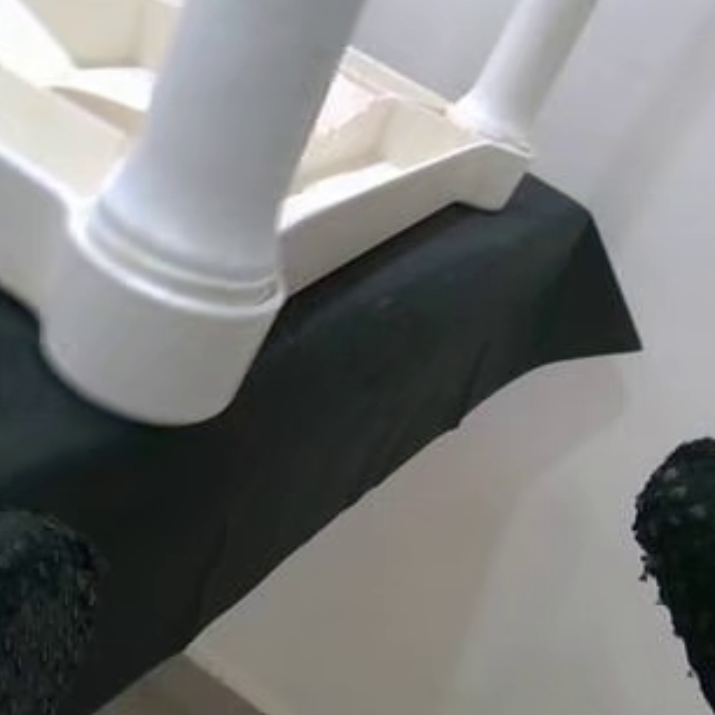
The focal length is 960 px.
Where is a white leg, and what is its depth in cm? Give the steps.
Position in the image: (501, 106)
Edges: (513, 15), (574, 45)
Size in the image = sqrt((574 - 513)^2 + (45 - 15)^2) = 68 px
Physical size: about 3.7 cm
Distance from the camera = focal length * physical size / size in the image = 960 * 3.7 / 68 = 52.2 cm
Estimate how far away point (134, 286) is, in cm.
23.6
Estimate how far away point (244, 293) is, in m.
0.252
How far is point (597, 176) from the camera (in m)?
0.652
